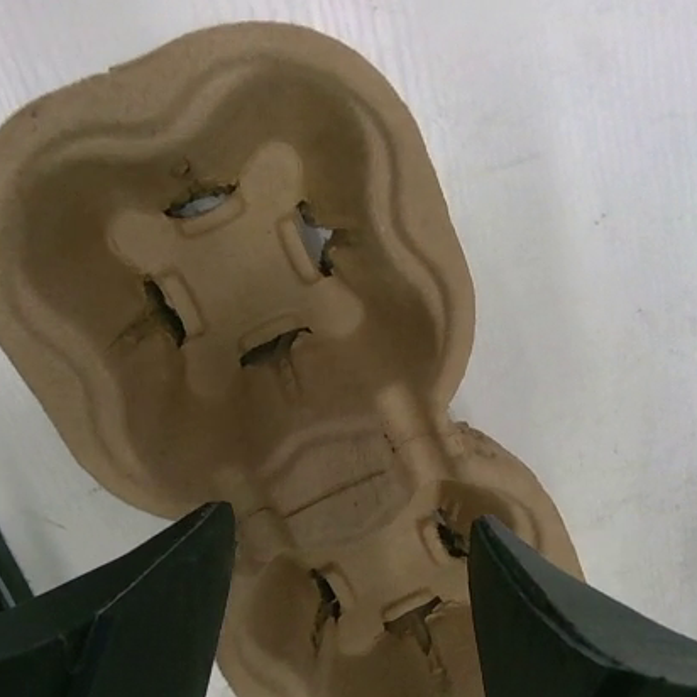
Input: Is the pulp cup carrier @ <276, 322> at a distance of less than 92 mm from the tips of the gripper fingers?
A. No B. Yes
Output: B. Yes
